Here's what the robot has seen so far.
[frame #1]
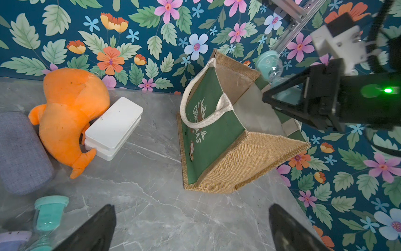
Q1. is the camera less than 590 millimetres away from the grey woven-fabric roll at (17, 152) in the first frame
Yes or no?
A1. yes

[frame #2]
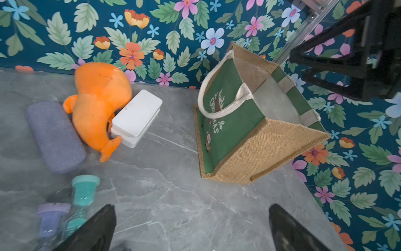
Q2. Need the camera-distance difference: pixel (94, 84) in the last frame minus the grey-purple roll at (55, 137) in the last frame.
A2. roughly 51 millimetres

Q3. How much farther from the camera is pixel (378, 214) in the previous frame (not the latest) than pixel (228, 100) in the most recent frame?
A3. 154 millimetres

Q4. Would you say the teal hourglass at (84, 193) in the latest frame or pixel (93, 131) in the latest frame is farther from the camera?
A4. pixel (93, 131) in the latest frame

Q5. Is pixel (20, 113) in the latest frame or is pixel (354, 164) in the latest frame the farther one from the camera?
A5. pixel (354, 164) in the latest frame

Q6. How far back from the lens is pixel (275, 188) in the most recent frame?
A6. roughly 523 millimetres

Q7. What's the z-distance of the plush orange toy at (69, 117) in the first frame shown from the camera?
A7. roughly 300 millimetres

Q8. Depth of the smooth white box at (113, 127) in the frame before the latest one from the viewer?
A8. roughly 344 millimetres

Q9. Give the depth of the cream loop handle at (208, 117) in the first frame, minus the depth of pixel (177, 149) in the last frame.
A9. -130 millimetres

